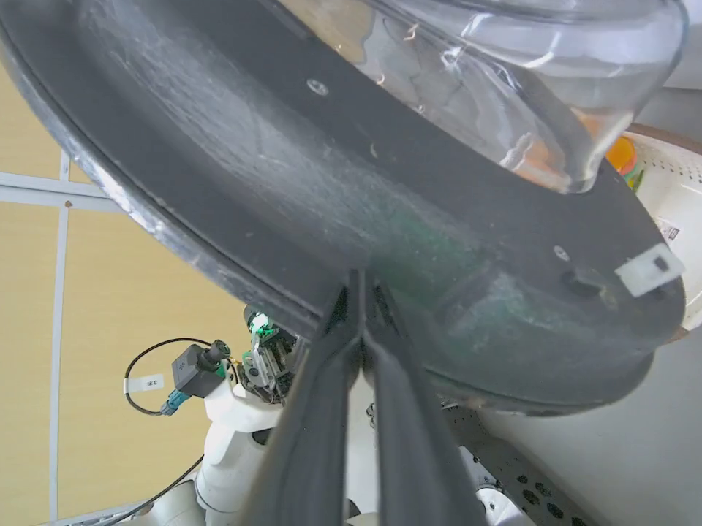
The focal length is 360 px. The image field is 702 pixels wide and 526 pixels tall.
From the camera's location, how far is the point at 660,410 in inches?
19.78

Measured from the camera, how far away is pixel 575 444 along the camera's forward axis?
1.924 feet

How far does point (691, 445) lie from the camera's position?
47.0 centimetres

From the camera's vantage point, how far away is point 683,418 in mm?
480

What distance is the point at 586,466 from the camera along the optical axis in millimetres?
578

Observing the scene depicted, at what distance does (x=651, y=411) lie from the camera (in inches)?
20.15

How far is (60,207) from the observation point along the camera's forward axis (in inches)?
34.09

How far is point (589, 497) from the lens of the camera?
0.572 metres

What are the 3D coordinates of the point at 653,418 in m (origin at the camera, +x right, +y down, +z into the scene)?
(0.442, 0.229, 0.509)

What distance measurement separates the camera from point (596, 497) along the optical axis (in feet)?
1.847

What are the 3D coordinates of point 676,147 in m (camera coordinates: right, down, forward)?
(0.369, -0.132, 0.391)
